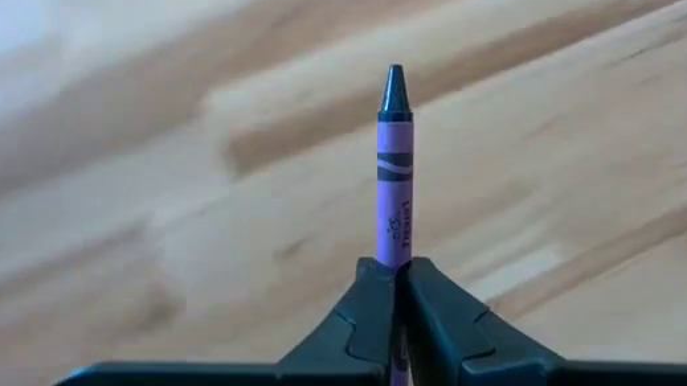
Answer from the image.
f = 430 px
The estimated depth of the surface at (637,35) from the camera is 20.1 cm.
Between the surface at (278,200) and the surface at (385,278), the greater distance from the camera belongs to the surface at (278,200).
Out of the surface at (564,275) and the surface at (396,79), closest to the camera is the surface at (396,79).
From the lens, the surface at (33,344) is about 16.7 cm away.
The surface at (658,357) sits 16.3 cm from the camera.
